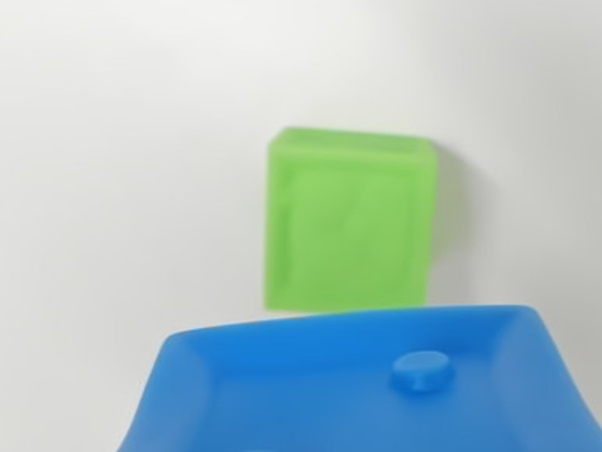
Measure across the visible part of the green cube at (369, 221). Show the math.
Actual span: about 5.2 cm
Opposite edges: (268, 218), (431, 223)
Span in pixels = sqrt((431 - 268)^2 + (223 - 218)^2) = 163 px
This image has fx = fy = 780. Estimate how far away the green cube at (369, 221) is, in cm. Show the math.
Distance = focal length * actual span / span in pixels = 780 * 5.2 / 163 = 24.9 cm
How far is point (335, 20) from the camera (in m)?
0.280
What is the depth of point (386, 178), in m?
0.249
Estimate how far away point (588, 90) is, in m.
0.287
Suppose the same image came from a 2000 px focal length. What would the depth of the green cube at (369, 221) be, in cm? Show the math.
Distance = focal length * actual span / span in pixels = 2000 * 5.2 / 163 = 63.8 cm
